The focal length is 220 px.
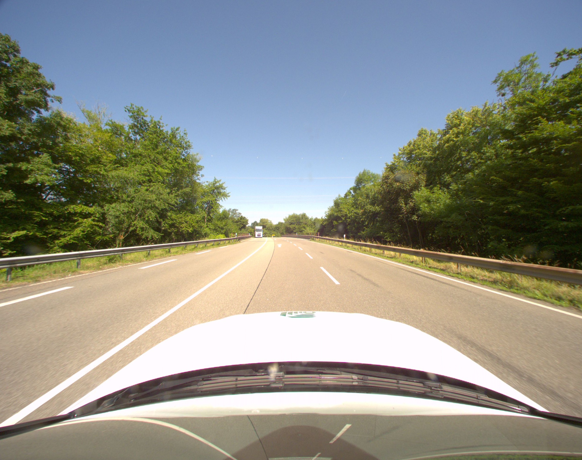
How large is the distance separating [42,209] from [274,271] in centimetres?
1884

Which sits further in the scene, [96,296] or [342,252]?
[342,252]

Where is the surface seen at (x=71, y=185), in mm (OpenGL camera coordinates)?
(-18936, 3596, -18406)

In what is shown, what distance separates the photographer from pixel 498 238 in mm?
10889

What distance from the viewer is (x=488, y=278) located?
6572 mm

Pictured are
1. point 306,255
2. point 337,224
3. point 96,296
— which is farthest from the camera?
point 337,224

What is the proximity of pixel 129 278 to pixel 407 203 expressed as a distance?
69.2ft

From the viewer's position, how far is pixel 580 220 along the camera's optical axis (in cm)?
701

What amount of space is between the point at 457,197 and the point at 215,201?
39.0 meters

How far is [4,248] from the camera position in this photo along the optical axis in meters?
11.3

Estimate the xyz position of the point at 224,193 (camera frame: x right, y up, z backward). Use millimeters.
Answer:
(-14338, 7118, -44096)

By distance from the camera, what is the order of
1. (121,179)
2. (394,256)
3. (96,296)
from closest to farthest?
1. (96,296)
2. (394,256)
3. (121,179)

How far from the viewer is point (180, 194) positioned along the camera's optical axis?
23695 mm

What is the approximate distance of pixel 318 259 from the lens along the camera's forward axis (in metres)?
11.6

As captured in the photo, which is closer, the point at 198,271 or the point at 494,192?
the point at 198,271

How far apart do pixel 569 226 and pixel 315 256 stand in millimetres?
9975

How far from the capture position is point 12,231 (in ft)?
41.0

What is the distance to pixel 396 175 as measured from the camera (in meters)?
17.4

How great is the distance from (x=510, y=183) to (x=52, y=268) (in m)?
20.6

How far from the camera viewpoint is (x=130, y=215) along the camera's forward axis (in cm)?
1837

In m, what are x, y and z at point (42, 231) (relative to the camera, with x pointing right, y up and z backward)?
(-16.21, -0.21, -13.98)

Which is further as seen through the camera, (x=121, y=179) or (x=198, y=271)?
(x=121, y=179)

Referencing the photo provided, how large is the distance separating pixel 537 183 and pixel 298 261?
10379 millimetres
